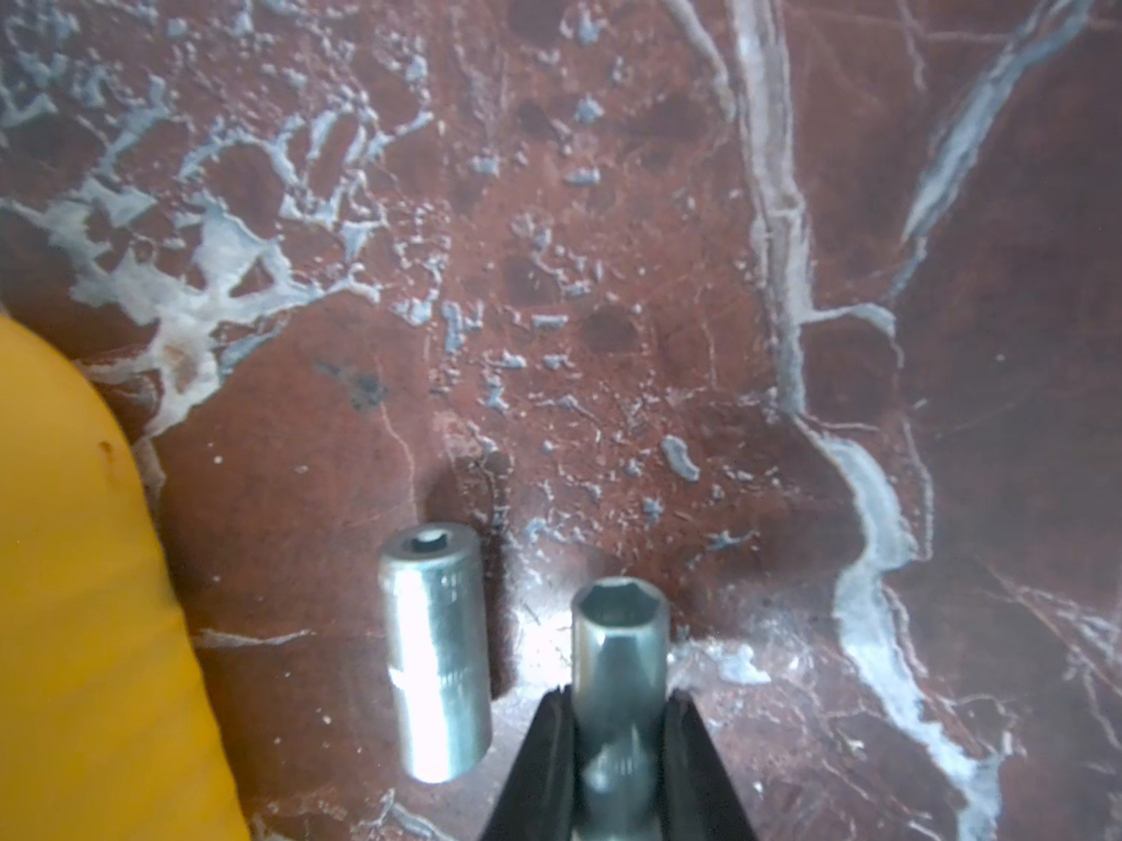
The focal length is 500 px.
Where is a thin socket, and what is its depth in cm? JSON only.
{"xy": [430, 558], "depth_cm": 9.4}
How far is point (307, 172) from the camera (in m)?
0.098
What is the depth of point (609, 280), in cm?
9.6
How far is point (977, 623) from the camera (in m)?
0.103
